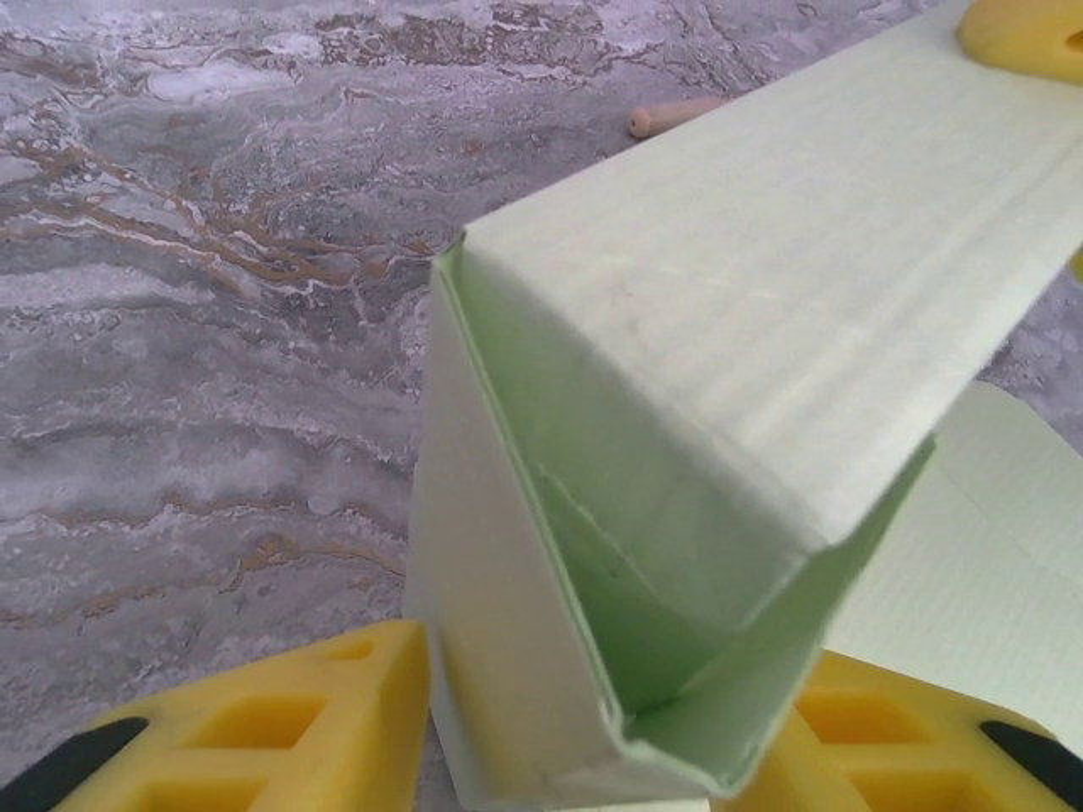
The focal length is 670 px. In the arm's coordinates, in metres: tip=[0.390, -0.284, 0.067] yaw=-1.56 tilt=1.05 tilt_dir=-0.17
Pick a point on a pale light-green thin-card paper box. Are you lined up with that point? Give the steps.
Pale light-green thin-card paper box: at (704, 347)
Going straight down, the gripper lands at: (559, 656)
Error right in the picture ≈ -0.007 m (measured in the arm's xy plane; from this camera angle, the point appears right of the landing spot)
Error up in the picture ≈ 0.010 m
Picture right, in the arm's axes = (cos(yaw), sin(yaw)) = (cos(-1.56), sin(-1.56)) = (0.011, -1.000)
Picture up, in the arm's axes = (-sin(yaw), cos(yaw)) = (1.000, 0.011)
Move = error right × picture right + error up × picture up = -0.007 × (0.011, -1.000) + 0.010 × (1.000, 0.011) = (0.010, 0.007) m
Target = tip + move = (0.390, -0.284) + (0.010, 0.007) = (0.400, -0.277) m
Length of the move = √(0.010² + 0.007²) = 0.012 m
Lined up (within 0.02 m)? 0.012 < 0.02, so yes
